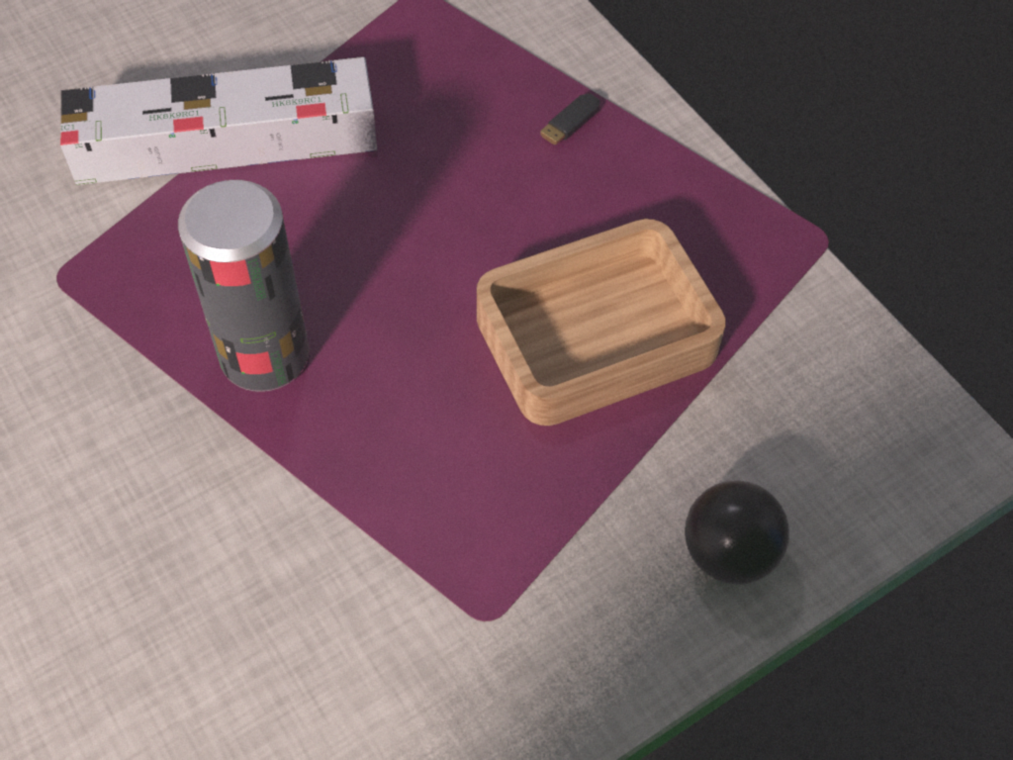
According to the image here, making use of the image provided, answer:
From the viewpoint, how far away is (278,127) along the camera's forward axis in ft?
2.782

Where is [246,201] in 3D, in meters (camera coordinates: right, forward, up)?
(-0.134, 0.687, 0.092)

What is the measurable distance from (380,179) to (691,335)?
9.03 inches

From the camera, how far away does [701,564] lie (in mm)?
702

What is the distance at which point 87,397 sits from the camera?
78.1 cm

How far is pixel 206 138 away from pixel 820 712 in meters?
0.859

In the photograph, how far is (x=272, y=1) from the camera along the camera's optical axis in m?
0.957

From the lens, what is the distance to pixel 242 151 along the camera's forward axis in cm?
86.2

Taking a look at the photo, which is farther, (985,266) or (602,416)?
(985,266)

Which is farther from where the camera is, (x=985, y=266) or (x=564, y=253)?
(x=985, y=266)

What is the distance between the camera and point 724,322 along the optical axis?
777 mm

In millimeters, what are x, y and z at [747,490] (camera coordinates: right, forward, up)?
(126, 697, -58)

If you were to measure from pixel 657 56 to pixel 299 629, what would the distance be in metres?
1.288

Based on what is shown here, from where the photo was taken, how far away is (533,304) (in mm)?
815

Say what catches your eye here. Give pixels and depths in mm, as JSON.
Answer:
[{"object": "tray", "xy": [598, 321], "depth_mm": 810}, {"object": "box", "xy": [217, 121], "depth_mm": 841}]

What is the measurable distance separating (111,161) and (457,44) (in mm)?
253

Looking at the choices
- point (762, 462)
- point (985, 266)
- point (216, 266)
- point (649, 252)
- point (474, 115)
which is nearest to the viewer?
point (216, 266)

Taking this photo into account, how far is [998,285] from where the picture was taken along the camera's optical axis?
1.624 meters
